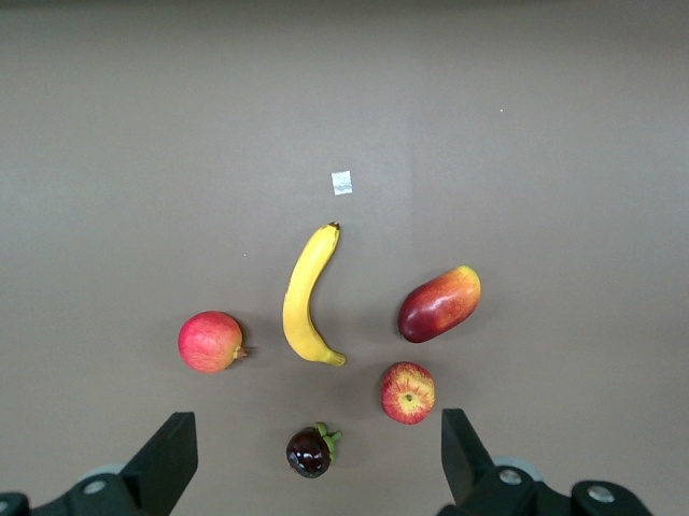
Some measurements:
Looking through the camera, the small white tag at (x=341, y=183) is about 22 in away.
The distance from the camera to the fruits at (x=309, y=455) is 20 in.
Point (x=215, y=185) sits 22 in from the camera.
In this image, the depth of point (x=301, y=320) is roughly 21 in.
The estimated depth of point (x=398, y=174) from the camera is 22 in.
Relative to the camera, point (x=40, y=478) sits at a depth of 24 in.
